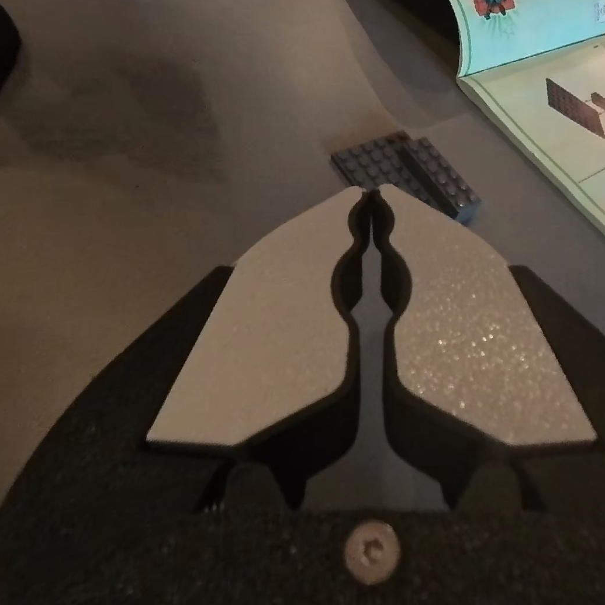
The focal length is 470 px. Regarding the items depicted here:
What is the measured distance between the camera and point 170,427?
0.241ft

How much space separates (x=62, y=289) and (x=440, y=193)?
16.7 centimetres

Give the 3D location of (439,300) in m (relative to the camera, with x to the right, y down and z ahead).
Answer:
(0.026, -0.001, 0.085)

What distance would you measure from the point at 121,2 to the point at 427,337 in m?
0.303

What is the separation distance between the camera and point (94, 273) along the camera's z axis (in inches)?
7.95

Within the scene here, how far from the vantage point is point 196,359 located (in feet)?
0.269

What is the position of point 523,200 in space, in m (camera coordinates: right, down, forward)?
(0.123, -0.057, 0.238)

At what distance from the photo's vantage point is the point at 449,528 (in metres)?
0.054

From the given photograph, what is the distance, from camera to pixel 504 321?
0.263 feet

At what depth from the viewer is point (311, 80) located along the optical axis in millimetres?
264

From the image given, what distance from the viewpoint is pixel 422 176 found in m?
0.228

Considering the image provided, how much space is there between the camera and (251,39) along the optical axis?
275 millimetres

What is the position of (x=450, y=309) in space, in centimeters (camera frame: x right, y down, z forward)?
(2.8, 0.1, 8.4)

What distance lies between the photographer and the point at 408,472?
0.586 ft
